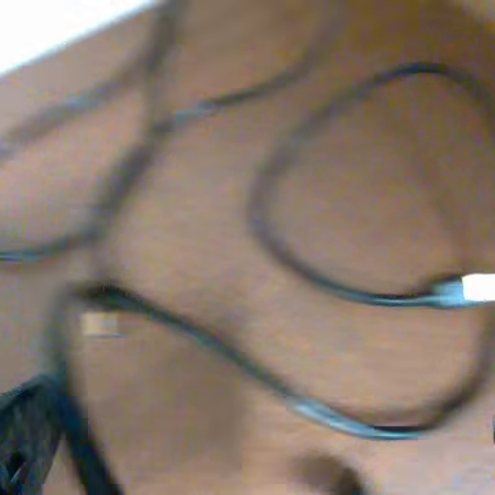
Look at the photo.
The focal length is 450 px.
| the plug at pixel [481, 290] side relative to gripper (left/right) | right |
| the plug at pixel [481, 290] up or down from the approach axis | down |
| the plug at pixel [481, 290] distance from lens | 9.1 inches |
